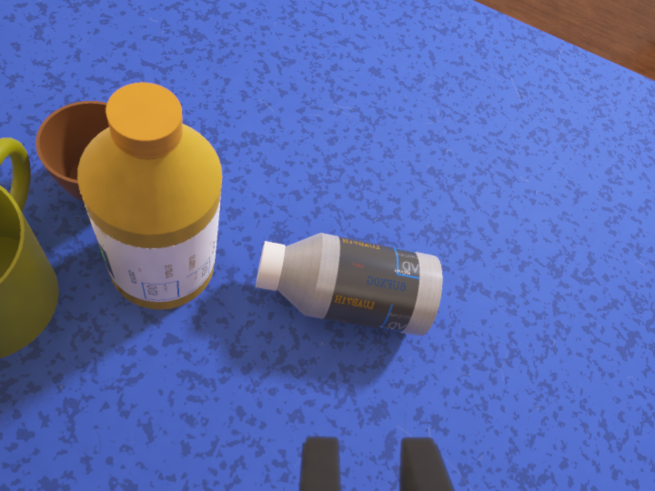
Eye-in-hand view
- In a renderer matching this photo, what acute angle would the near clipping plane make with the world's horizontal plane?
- roughly 29 degrees
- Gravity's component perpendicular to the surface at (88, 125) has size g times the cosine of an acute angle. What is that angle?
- roughly 78 degrees
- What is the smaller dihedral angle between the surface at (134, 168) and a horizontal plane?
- roughly 56 degrees
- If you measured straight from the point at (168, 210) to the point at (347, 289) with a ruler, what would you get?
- roughly 12 cm
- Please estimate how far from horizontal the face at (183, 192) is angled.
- roughly 56 degrees
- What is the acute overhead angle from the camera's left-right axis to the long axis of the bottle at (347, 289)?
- roughly 6 degrees
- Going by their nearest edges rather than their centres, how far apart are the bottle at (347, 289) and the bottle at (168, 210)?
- roughly 3 cm
